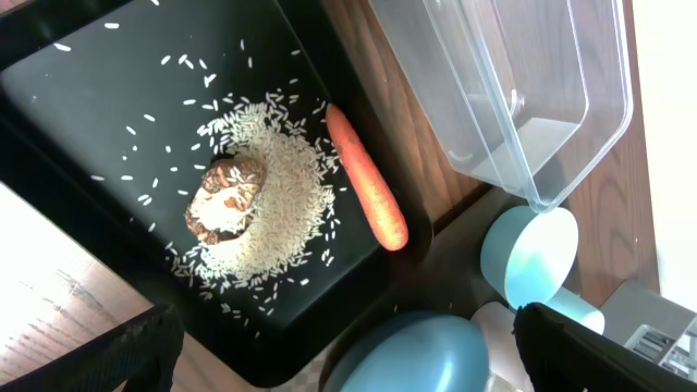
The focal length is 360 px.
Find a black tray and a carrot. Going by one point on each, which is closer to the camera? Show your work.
Black tray: at (81, 93), depth ≈ 19.8 cm
Carrot: at (378, 203), depth ≈ 28.7 cm
Depths: 19.8 < 28.7
Answer: black tray
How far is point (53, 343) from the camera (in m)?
0.230
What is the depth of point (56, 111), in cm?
19.5
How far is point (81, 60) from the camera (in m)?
0.194
